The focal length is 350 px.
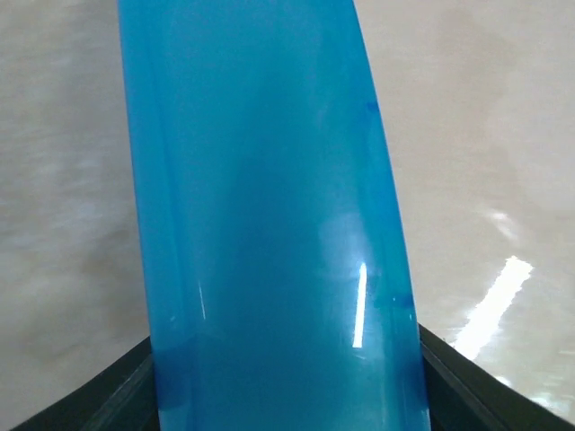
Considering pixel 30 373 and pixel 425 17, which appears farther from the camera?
pixel 425 17

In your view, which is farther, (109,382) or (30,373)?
(30,373)

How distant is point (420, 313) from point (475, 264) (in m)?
0.026

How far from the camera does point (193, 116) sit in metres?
0.081

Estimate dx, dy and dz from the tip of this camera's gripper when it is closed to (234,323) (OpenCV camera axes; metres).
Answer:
(-0.013, -0.011, -0.021)

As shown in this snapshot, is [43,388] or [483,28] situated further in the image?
[483,28]

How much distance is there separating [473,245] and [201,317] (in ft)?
0.315

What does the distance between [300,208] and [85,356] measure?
8.1 cm

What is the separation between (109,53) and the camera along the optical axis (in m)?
0.118

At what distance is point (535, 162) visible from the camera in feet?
0.420

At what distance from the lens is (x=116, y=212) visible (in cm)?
11.1

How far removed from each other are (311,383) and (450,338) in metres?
0.064

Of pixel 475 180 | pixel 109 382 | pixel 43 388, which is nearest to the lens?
pixel 109 382

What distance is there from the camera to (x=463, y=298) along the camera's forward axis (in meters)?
0.118

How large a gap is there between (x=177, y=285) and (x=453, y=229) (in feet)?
0.308

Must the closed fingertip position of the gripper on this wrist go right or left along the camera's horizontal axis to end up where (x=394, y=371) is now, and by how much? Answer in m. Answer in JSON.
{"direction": "right", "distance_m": 0.022}

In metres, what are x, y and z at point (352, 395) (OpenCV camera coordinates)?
(0.014, 0.038, 0.075)

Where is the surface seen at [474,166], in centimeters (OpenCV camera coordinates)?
(6.7, -1.8, 12.5)

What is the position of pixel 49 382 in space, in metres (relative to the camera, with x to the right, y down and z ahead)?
(-0.071, 0.049, 0.103)

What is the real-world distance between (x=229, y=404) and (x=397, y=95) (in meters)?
0.111

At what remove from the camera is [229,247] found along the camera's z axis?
0.250 feet

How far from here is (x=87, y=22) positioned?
11.9 cm

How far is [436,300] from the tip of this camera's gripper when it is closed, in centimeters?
5.3

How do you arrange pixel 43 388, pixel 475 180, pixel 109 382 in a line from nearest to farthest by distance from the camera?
pixel 109 382 < pixel 43 388 < pixel 475 180

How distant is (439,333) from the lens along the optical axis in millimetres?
116

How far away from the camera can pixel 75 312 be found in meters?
0.106

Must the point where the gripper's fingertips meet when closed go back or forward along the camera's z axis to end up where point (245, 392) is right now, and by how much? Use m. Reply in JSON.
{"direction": "back", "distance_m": 0.021}
